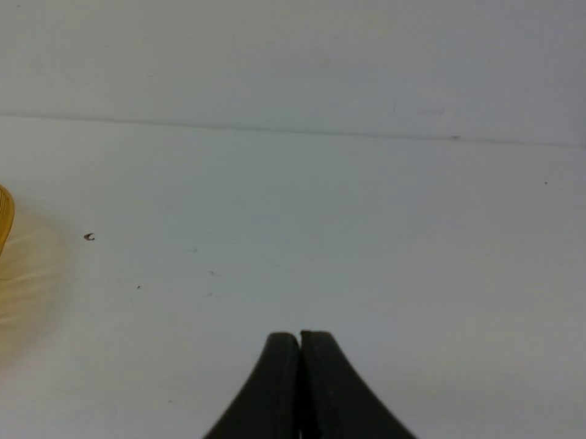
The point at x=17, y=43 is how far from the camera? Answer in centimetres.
54.6 centimetres.
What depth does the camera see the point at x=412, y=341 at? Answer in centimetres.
34.3 centimetres.
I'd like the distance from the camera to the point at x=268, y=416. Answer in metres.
0.081 metres.
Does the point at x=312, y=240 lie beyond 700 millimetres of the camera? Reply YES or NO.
NO.
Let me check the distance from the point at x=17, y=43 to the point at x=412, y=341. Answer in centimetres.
47.2 centimetres.
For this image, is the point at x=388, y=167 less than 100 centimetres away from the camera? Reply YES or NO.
YES.
